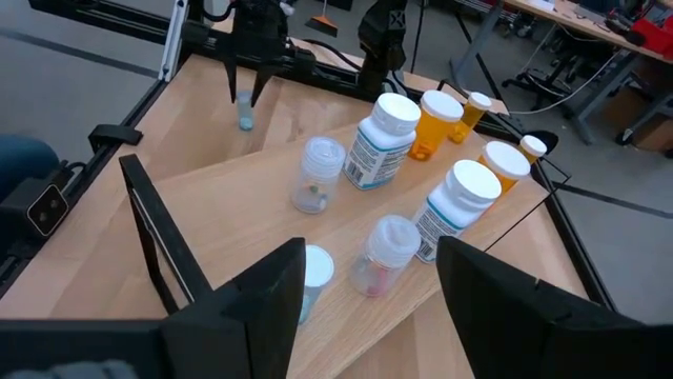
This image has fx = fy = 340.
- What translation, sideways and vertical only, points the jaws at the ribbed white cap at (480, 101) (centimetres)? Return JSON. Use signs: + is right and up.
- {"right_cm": 15.2, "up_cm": 1.6}
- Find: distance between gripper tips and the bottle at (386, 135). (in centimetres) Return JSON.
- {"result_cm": 18.8}
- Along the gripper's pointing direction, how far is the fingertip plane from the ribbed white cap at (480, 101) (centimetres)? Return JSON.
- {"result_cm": 30.4}
